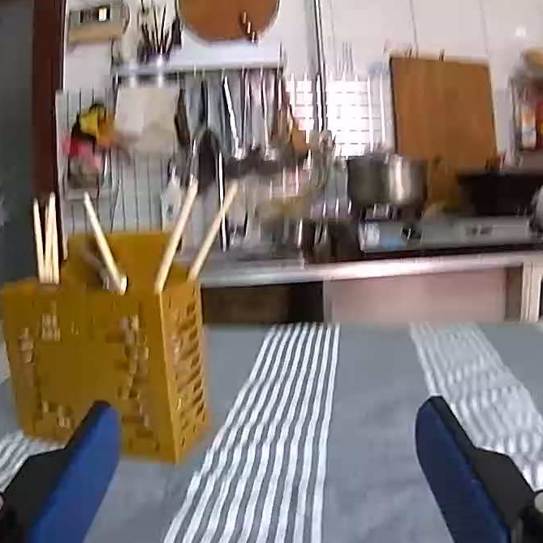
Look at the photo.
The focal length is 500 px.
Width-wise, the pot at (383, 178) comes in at 6.1 inches.
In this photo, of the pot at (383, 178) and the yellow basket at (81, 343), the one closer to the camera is the yellow basket.
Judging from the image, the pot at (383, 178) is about 9.0 inches long.
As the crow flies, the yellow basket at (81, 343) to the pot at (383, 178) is 46.0 inches.
